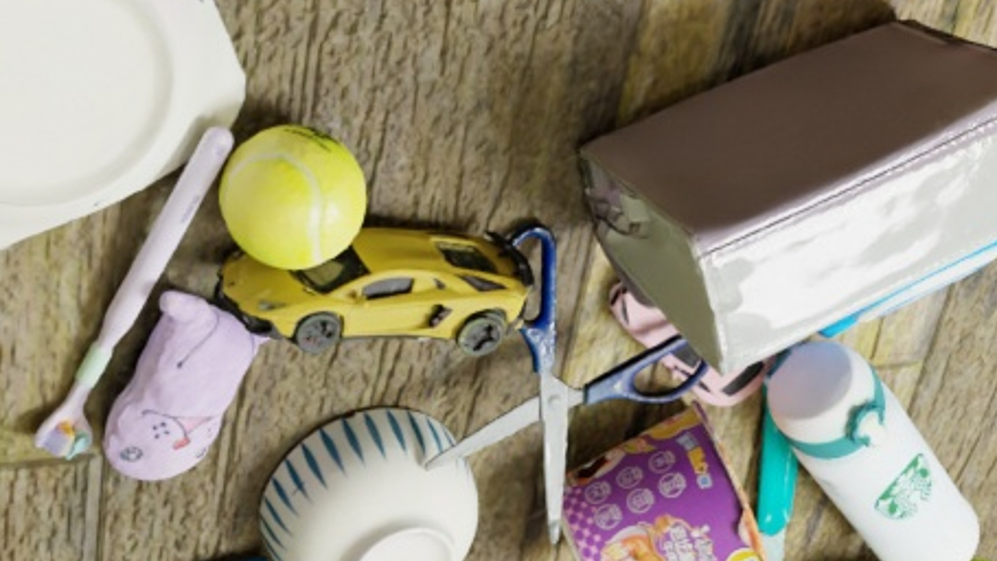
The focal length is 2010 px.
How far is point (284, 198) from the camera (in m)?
0.88
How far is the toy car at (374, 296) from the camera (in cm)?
95.8
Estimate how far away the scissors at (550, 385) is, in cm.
104.5
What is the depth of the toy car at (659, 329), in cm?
109.4
